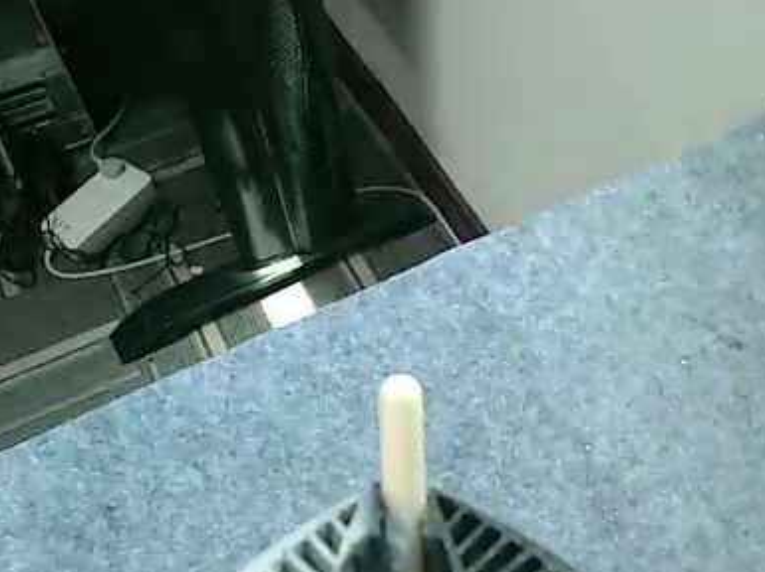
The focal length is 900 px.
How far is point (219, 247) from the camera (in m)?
1.394
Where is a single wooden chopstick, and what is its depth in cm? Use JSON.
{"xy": [402, 426], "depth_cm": 12.5}
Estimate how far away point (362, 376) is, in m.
0.423
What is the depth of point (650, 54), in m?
0.825
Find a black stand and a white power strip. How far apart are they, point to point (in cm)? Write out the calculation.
Black stand: at (243, 86), depth ≈ 106.8 cm
White power strip: at (100, 207), depth ≈ 137.9 cm
Gap in the image plane ≈ 31.6 cm
Depth gap = 137.9 − 106.8 = 31.1 cm
Total distance = √(gap in the image plane² + depth gap²) = √(31.6² + 31.1²) = 44.3 cm
